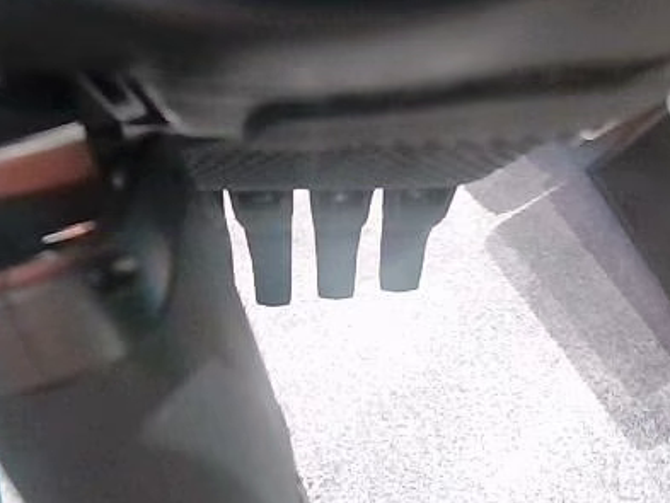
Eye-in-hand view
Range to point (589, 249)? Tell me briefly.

From the lens, point (589, 249) is about 680 millimetres away.

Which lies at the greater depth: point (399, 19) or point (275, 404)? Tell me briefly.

Comparing point (399, 19) with point (275, 404), the object at greater depth is point (275, 404).

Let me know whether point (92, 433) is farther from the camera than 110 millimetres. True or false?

False.

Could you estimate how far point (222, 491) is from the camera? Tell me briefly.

Point (222, 491) has a depth from the camera of 65 millimetres.

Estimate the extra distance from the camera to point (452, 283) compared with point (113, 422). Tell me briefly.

Point (452, 283) is farther from the camera than point (113, 422) by 557 millimetres.

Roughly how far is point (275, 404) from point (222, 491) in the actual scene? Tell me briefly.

The distance of point (275, 404) from point (222, 491) is about 16 millimetres.

